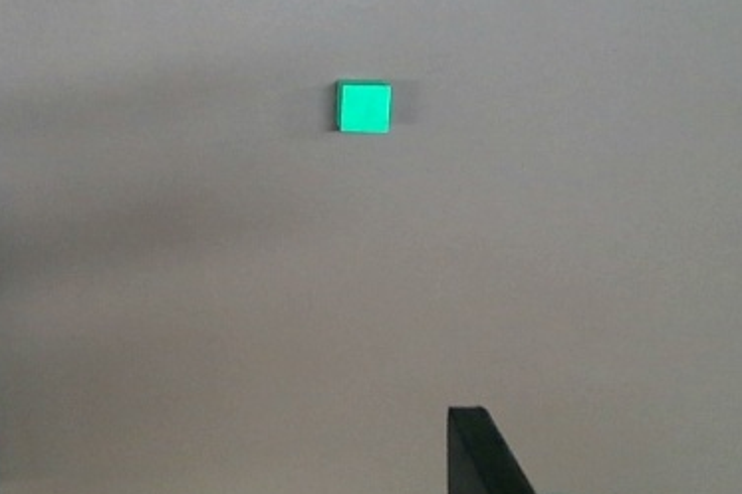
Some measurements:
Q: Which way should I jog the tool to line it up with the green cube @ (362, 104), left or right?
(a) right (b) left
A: a
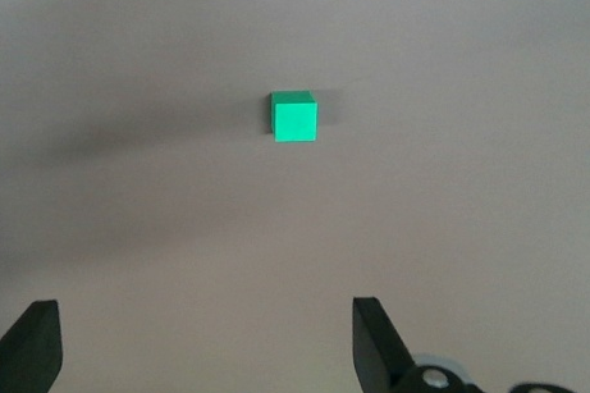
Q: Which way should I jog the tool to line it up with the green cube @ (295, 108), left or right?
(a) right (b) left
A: a
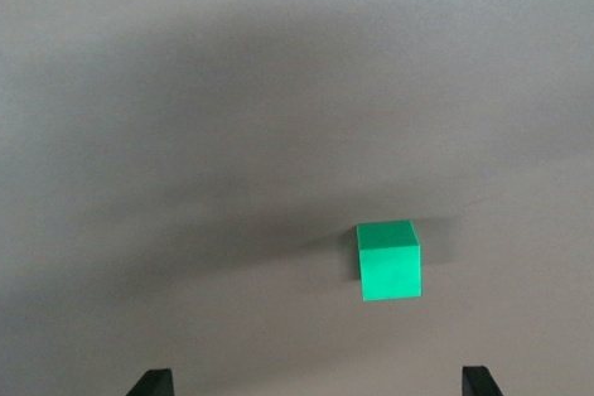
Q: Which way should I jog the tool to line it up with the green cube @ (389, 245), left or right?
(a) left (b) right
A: b
